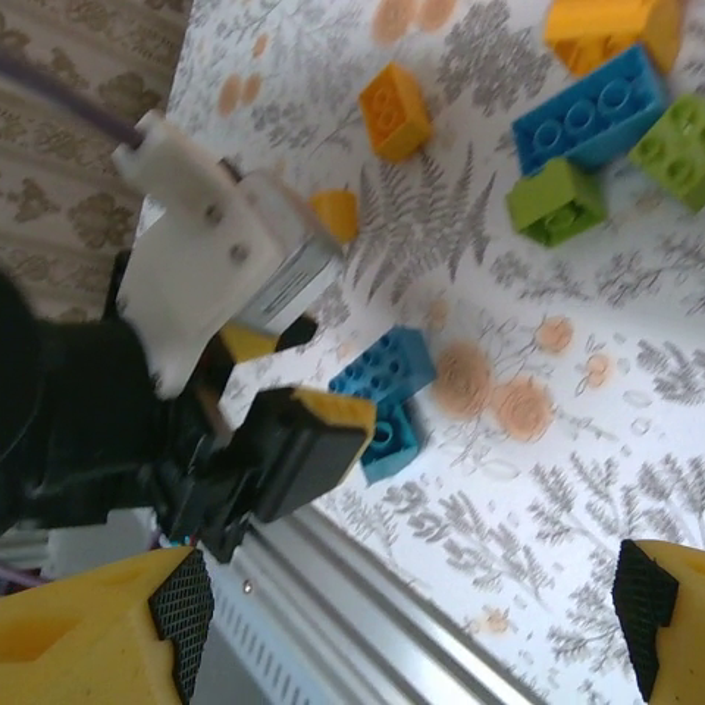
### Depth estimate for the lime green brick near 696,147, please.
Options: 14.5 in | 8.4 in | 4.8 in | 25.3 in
8.4 in

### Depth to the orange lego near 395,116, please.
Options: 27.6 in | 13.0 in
13.0 in

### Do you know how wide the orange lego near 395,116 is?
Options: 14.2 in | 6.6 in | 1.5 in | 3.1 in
1.5 in

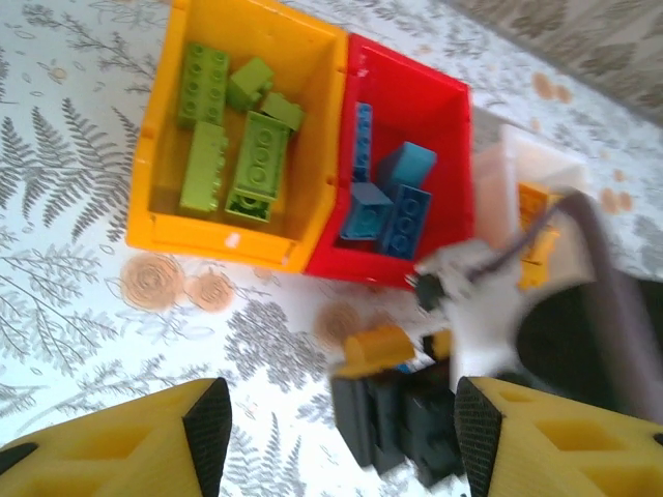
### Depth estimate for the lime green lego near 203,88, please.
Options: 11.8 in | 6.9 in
11.8 in

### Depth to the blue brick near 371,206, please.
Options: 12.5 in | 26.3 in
12.5 in

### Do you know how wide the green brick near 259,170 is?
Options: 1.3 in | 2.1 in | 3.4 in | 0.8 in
1.3 in

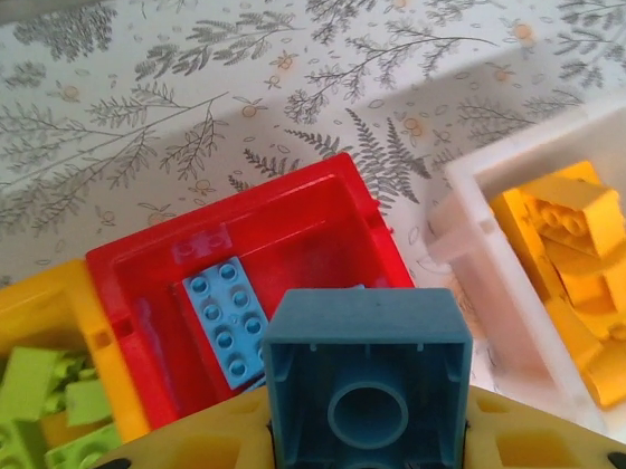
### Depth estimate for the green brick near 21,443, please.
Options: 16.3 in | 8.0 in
8.0 in

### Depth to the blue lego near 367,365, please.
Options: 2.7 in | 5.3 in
2.7 in

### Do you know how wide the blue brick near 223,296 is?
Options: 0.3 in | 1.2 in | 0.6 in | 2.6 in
1.2 in

